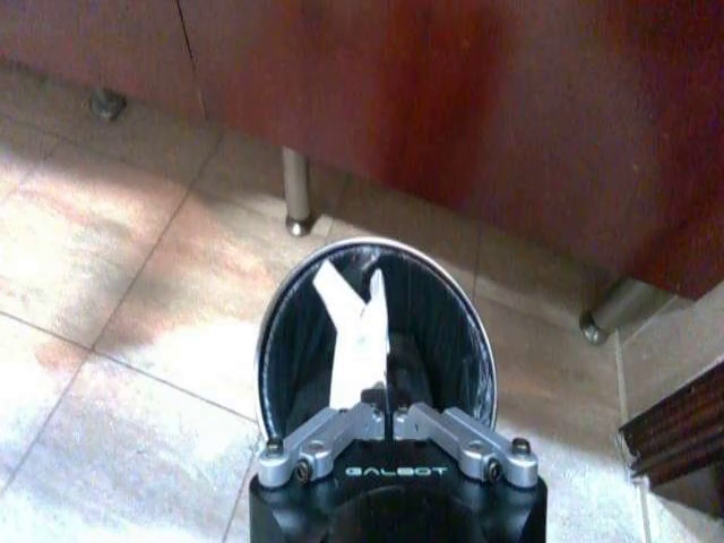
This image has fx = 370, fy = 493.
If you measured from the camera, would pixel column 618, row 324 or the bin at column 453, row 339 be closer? Out of pixel column 618, row 324 and the bin at column 453, row 339, closest to the camera is the bin at column 453, row 339.
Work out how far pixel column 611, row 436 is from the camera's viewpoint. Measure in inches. The estimated depth of pixel column 611, row 436 from the camera is 25.5 inches.
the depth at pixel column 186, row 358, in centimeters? Pixel column 186, row 358 lies at roughly 63.7 centimeters from the camera.
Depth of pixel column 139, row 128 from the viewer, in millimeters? In camera coordinates, pixel column 139, row 128 has a depth of 859 millimeters.
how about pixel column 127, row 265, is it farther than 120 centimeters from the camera no
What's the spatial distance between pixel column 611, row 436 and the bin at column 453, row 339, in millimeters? The vector from pixel column 611, row 436 to the bin at column 453, row 339 has a length of 429 millimeters.
